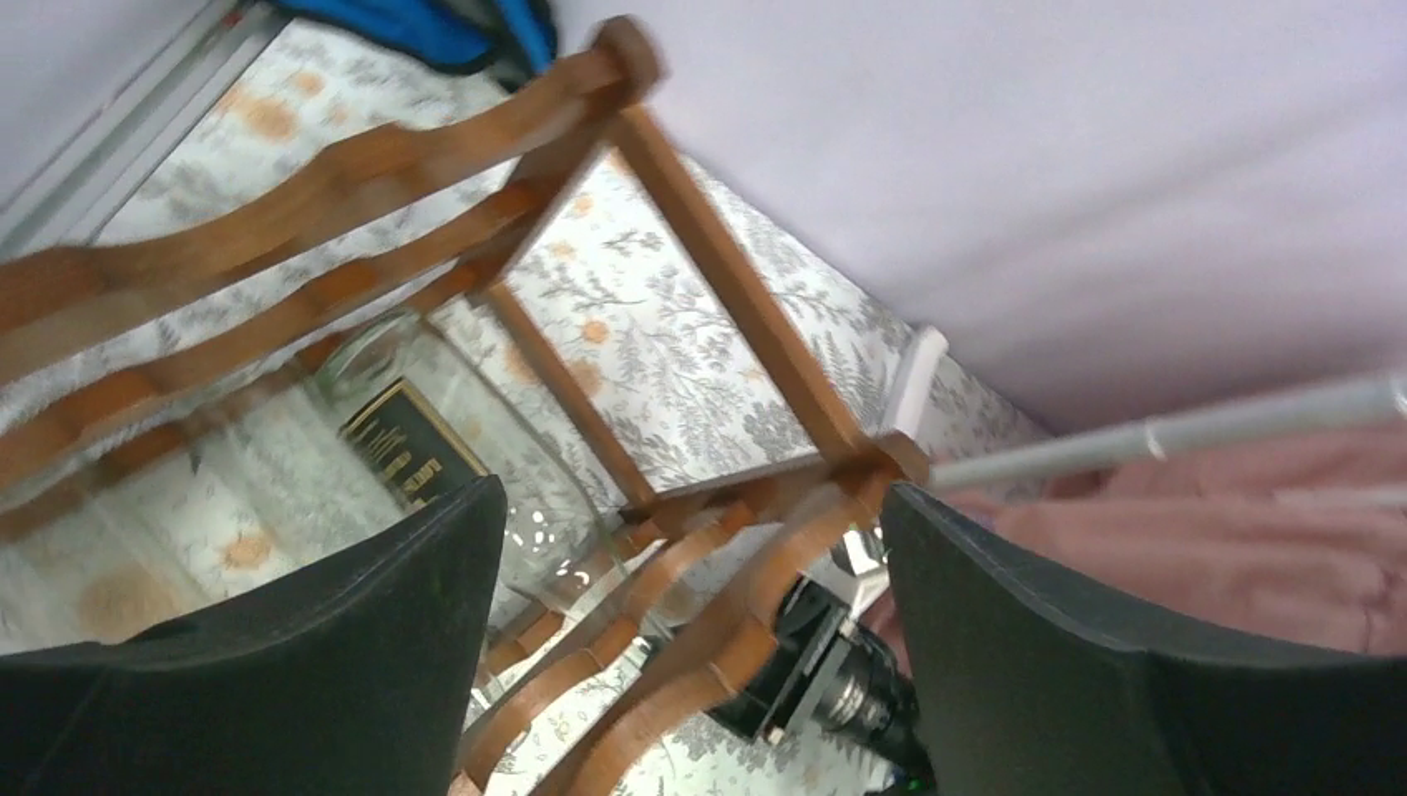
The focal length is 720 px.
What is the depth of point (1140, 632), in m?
0.07
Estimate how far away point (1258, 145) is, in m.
0.47
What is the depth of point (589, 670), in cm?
35.1
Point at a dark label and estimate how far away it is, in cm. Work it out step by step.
Location: (397, 431)
Edges: (379, 479), (445, 422)
Apparent span = sqrt((445 - 379)^2 + (479 - 422)^2) = 87 px
True span ≈ 5.1 cm
Depth = focal length * true span / apparent span = 720 * 5.1 / 87 = 42.2 cm
